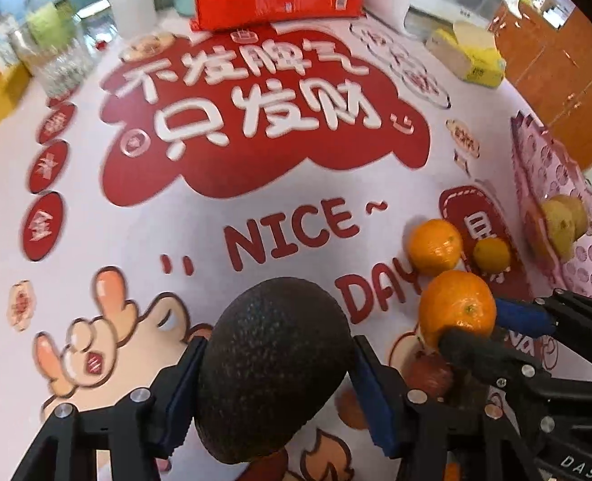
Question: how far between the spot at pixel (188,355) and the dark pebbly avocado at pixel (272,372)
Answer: 3.4 centimetres

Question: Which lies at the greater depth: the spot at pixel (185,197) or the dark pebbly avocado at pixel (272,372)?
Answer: the spot at pixel (185,197)

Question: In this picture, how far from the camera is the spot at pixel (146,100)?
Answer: 21.7 centimetres

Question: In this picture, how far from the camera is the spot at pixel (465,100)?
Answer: 31.6 centimetres

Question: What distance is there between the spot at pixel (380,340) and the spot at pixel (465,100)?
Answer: 36.8 centimetres

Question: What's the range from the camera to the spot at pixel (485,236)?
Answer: 22.0 centimetres

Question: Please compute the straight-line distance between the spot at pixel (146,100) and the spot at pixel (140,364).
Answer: 23.5 centimetres

